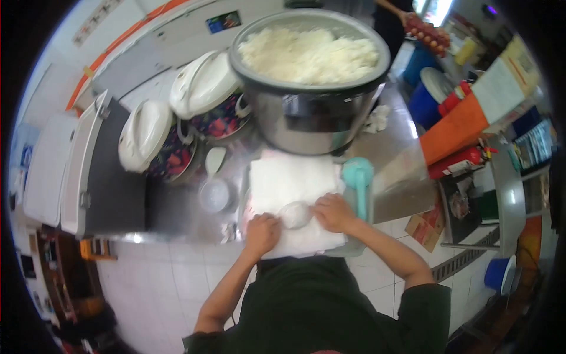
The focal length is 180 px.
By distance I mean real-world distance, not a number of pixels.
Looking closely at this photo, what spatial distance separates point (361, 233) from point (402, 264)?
13.4 centimetres

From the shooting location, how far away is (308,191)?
54.1 centimetres

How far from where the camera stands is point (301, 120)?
1.293ft

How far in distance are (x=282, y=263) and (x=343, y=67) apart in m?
0.468

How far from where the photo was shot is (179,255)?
122.2cm

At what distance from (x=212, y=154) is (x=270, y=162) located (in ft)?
0.704

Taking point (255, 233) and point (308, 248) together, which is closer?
point (255, 233)

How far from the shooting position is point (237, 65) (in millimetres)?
291

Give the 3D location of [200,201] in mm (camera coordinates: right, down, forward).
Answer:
(-281, 48, 543)

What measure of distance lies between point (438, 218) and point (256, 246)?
166.0 centimetres

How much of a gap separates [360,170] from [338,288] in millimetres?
331

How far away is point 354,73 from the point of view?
0.886 ft

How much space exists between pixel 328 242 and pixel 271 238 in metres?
0.170

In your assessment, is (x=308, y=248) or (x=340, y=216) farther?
(x=308, y=248)

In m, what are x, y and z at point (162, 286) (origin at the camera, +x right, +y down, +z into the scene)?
(-1.225, 0.986, 1.271)

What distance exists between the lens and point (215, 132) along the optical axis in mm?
549

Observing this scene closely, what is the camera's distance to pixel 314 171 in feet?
1.784

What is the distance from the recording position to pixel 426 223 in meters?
1.221

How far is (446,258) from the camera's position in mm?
1154

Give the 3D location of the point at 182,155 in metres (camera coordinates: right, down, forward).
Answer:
(-0.344, -0.101, 0.521)
